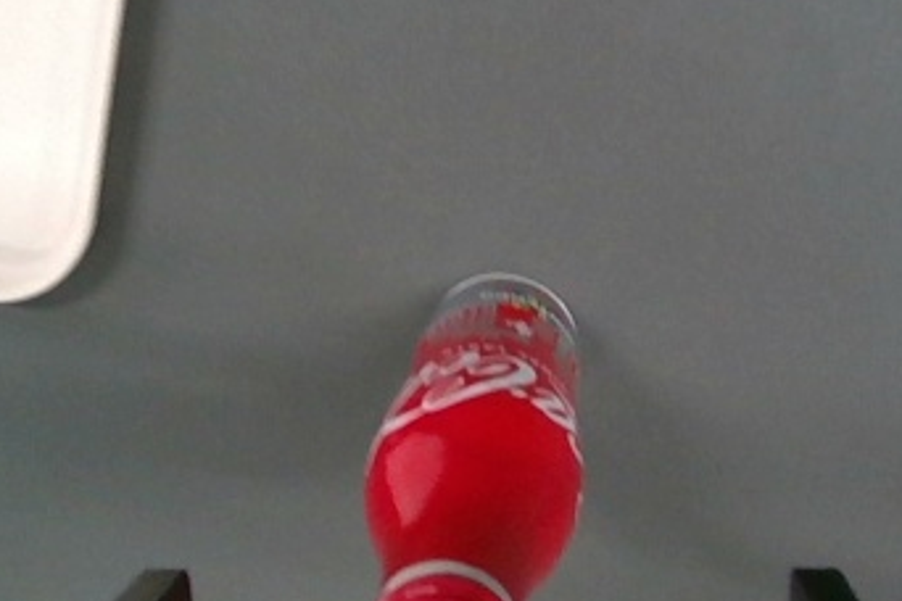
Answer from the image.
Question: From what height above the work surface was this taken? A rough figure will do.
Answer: Approximately 0.33 m.

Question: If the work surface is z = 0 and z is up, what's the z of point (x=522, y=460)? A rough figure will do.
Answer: Approximately 0.13 m.

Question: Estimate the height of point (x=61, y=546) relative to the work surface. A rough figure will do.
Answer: Approximately 0.00 m.

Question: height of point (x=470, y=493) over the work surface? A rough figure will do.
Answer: Approximately 0.14 m.

